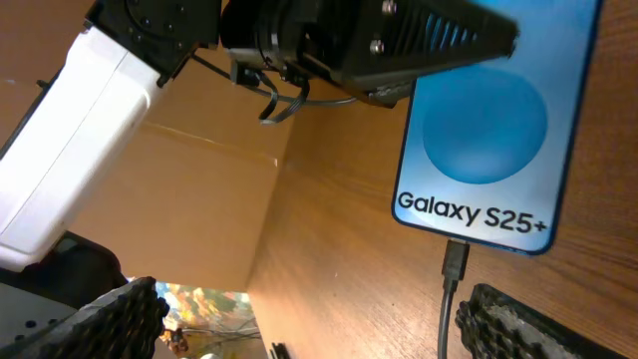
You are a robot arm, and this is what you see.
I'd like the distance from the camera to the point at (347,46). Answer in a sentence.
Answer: From the lens, the point at (347,46) is about 17.3 centimeters away.
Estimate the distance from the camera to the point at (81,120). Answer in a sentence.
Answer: The camera sees the point at (81,120) at a depth of 21.7 centimeters.
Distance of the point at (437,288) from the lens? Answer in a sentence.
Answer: Seen from the camera, the point at (437,288) lies at a depth of 31.7 centimeters.
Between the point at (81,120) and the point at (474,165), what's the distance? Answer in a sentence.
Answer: The point at (81,120) and the point at (474,165) sit about 24.6 centimeters from each other.
